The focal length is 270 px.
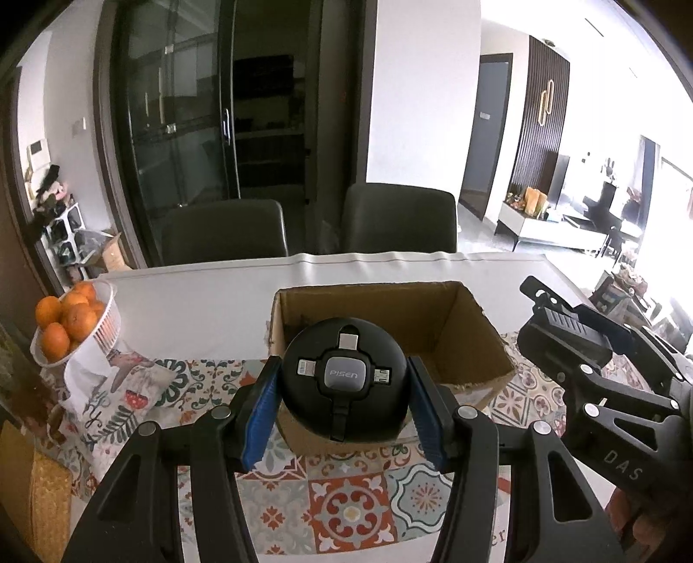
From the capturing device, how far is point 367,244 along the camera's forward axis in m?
0.825

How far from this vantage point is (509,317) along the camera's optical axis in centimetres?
49.9

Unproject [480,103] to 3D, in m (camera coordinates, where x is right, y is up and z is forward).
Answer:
(1.890, 2.635, 2.598)

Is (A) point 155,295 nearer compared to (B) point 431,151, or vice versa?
(A) point 155,295

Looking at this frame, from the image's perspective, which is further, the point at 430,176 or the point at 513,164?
the point at 513,164

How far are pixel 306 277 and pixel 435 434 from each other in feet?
1.702

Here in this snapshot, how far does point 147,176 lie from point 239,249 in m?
1.226

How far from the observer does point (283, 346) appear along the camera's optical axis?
317 mm

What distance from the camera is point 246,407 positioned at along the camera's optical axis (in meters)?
0.078

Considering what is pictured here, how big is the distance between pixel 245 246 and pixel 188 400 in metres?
0.422

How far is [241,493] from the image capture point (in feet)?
0.789

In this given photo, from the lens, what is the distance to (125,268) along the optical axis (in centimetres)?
136.4

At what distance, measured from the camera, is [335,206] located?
1642 millimetres

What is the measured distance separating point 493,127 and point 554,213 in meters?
1.632

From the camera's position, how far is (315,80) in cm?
113.5

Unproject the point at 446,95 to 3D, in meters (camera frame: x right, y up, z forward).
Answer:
(0.554, 1.069, 1.051)

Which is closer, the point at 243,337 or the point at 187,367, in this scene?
the point at 187,367

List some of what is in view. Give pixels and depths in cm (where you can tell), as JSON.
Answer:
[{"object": "open cardboard box", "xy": [471, 341], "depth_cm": 30.5}, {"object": "round black cable reel", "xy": [344, 381]}]
